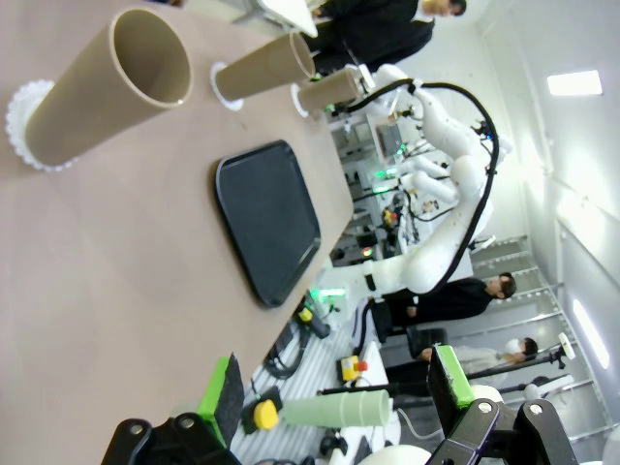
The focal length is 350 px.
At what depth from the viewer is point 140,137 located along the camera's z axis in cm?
39.3

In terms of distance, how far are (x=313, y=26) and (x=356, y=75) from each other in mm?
590

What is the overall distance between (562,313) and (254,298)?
14.102ft

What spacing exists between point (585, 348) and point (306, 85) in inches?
152.07

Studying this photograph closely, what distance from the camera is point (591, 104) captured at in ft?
7.48

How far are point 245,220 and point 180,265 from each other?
179mm

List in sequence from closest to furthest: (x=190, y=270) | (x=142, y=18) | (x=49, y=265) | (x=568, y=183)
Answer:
(x=142, y=18) → (x=49, y=265) → (x=190, y=270) → (x=568, y=183)

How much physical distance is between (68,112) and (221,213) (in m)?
0.33

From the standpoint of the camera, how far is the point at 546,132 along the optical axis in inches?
130.29

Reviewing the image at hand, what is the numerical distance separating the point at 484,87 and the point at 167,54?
5172 mm

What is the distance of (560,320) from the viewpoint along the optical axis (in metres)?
3.37

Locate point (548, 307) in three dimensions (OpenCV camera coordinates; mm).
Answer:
(2934, 852, 3581)

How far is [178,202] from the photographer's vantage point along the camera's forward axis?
0.44 metres

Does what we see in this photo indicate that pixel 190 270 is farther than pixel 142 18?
Yes

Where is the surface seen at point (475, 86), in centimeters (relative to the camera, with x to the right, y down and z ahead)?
(234.8, -214.6, 431.6)

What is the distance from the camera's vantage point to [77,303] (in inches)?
10.91

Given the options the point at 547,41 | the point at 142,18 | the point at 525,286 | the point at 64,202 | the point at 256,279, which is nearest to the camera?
the point at 142,18

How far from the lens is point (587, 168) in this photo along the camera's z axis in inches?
104.23

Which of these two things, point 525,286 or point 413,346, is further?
point 525,286

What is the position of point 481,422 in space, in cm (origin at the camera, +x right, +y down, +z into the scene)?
(4.7, 5.0, 7.8)

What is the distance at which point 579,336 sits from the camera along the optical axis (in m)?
2.99

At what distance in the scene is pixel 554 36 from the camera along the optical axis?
96.75 inches

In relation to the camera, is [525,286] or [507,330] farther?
[525,286]
